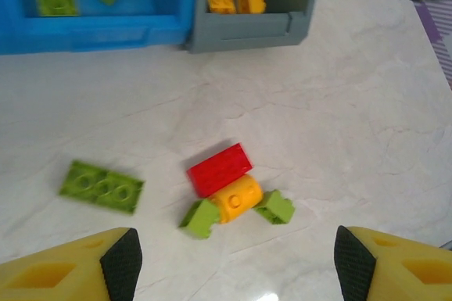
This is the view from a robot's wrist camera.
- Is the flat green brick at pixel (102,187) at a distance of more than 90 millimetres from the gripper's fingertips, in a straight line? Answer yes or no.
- yes
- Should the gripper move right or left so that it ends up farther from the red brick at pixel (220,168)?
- right
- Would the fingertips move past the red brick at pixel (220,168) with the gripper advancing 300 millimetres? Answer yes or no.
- yes
